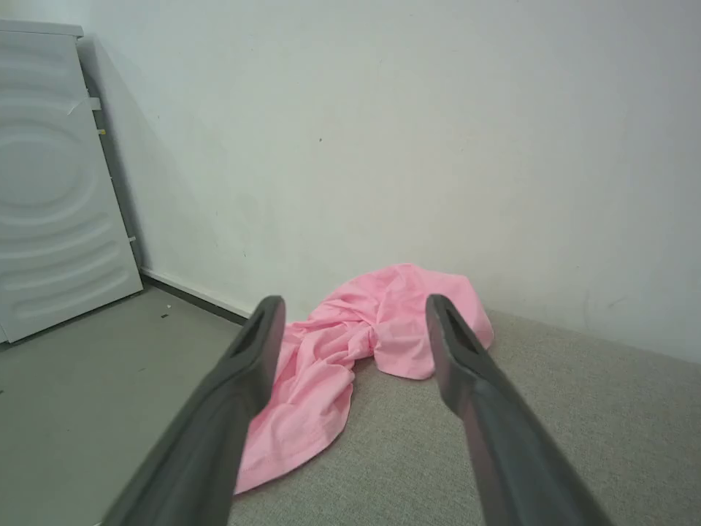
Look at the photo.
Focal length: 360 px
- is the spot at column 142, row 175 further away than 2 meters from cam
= no
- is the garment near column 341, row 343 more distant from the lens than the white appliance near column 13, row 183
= no
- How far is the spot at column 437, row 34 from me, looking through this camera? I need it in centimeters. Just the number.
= 48.5
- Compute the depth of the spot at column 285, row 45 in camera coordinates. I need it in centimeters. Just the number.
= 61.5
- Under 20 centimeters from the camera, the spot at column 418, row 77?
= no
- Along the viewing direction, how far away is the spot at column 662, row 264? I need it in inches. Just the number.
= 18.1
